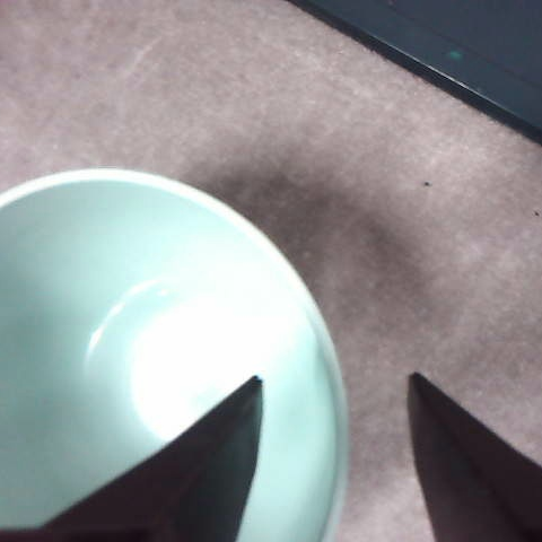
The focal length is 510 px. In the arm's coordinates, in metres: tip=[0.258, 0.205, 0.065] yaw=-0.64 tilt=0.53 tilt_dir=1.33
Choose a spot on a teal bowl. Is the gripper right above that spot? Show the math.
Teal bowl: pixel (127, 299)
Spot straight below the gripper: (337, 391)
Gap right in the image ~ -0.075 m
Gap up in the image ~ 0.023 m
Image right, in the arm's axes = (cos(yaw), sin(yaw)) = (cos(-0.64), sin(-0.64)) = (0.802, -0.597)
Image up, in the arm's axes = (-sin(yaw), cos(yaw)) = (0.597, 0.802)
Move = gap right * image right + gap up * image up = -0.075 * (0.802, -0.597) + 0.023 * (0.597, 0.802) = (-0.046, 0.063) m
Goal = tip + move = (0.258, 0.205) + (-0.046, 0.063) = (0.212, 0.268) m
Distance to move = sqrt((-0.046)**2 + 0.063**2) = 0.078 m
Lined up (within 0.02 m)? 0.078 >= 0.02, so no
